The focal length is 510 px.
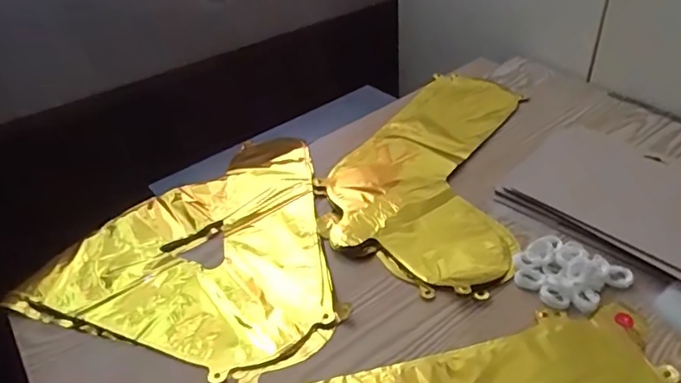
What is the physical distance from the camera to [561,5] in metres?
1.118

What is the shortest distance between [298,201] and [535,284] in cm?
27.7

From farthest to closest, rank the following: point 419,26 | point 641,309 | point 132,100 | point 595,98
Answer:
point 419,26 > point 132,100 > point 595,98 > point 641,309

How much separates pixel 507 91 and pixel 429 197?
0.967 ft

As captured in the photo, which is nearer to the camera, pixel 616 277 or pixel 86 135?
pixel 616 277

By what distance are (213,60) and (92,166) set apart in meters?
0.321

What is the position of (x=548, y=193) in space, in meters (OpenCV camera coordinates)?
(0.240, 0.002, 0.588)

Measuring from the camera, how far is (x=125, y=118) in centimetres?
97.9

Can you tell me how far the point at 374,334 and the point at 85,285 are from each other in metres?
0.303

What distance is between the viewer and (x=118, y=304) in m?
0.505

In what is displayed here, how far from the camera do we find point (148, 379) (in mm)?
444

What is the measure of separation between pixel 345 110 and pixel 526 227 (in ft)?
1.210

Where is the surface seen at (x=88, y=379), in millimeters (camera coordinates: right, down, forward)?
(-221, 165, 452)

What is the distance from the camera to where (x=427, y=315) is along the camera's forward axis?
1.560 feet

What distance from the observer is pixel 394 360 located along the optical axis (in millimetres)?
440

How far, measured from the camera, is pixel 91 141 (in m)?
0.970

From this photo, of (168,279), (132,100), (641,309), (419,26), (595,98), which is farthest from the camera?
(419,26)

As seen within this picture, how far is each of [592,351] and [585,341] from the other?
11 mm

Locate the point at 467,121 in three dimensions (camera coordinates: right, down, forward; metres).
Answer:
(0.182, -0.100, 0.731)

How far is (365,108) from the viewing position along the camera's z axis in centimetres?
82.8

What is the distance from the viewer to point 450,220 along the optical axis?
56.6 cm

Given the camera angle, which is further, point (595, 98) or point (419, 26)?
point (419, 26)
